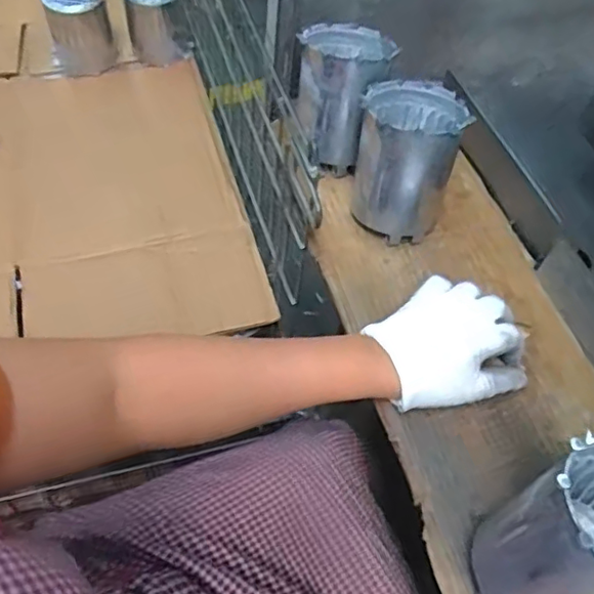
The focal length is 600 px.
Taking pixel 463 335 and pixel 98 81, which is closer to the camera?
pixel 463 335

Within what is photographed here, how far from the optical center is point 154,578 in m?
0.473

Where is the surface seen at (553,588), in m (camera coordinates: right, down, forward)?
(0.159, 0.181, 0.375)

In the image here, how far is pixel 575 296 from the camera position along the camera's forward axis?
20.79 inches

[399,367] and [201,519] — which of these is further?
[201,519]

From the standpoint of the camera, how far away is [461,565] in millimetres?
428

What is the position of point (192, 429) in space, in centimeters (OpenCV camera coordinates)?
(-7.3, 9.3, 42.2)

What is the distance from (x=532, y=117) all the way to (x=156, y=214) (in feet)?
2.286

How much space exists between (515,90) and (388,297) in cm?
28.3

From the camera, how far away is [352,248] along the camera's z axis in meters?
0.582

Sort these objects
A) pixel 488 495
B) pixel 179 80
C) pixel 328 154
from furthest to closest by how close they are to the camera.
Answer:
pixel 179 80 > pixel 328 154 > pixel 488 495

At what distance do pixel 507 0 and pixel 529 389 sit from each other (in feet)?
1.483

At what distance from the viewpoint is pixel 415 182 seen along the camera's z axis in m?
0.543

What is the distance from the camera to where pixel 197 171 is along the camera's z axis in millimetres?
1068

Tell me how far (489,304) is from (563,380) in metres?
0.094

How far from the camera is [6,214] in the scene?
41.78 inches

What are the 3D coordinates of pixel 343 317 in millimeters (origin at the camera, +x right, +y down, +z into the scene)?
(43, 19, 556)

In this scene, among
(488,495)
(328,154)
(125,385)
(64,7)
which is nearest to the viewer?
(125,385)

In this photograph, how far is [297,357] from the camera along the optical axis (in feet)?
1.494

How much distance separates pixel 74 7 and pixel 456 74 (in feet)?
1.814

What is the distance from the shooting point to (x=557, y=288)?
0.541 meters

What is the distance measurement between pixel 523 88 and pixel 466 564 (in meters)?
0.491

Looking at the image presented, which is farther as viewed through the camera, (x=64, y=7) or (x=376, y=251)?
(x=64, y=7)
